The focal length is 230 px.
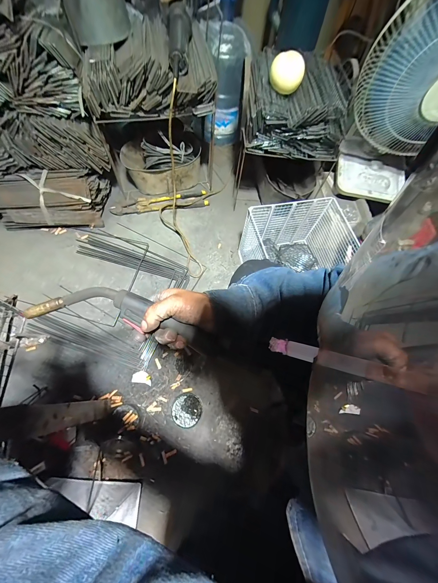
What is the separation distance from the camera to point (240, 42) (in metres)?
0.791

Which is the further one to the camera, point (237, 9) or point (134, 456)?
point (237, 9)

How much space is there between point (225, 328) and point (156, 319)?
0.296 ft

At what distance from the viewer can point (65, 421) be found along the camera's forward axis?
0.465 meters

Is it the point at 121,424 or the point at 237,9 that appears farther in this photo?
the point at 237,9

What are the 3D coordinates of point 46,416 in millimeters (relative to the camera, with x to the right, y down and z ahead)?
(-315, 228, 411)

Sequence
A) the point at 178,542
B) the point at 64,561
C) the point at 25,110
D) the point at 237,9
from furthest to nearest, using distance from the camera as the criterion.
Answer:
the point at 237,9
the point at 25,110
the point at 178,542
the point at 64,561

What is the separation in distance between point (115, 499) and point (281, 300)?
0.609 m

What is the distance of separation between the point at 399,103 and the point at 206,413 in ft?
3.319

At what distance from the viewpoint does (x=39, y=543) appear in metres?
0.121

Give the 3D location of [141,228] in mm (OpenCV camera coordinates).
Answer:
(-333, -271, 966)

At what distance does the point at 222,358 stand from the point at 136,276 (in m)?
0.677

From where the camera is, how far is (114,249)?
0.915m

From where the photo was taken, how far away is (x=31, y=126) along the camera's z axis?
68.9cm

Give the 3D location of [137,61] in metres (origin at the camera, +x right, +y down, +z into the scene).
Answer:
(-0.226, -0.637, 0.623)

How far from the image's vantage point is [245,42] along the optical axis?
0.792 m

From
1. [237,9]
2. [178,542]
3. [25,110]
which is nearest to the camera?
[178,542]

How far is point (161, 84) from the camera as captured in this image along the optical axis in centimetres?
64.7

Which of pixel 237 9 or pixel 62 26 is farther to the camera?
pixel 237 9

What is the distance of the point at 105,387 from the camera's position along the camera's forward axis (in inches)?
28.53

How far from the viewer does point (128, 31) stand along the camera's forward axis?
672mm

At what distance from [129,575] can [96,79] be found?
3.161 ft

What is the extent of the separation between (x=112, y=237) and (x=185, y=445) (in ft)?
2.663
